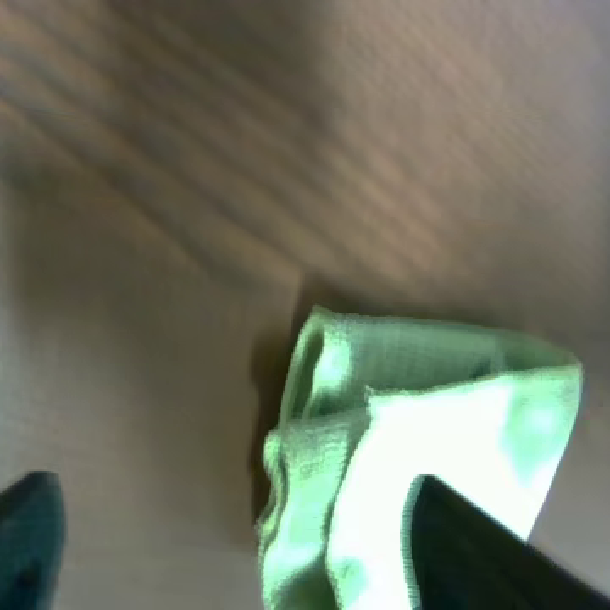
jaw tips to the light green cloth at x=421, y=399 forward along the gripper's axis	8 cm
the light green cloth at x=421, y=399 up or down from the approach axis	down
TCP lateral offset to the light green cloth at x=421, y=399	right by 7 cm
